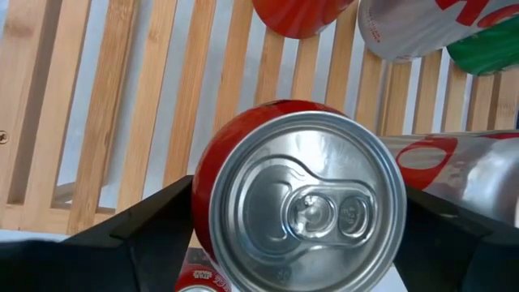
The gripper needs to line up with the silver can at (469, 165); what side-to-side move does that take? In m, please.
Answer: right by 0.067
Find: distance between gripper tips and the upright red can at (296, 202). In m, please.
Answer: 0.036
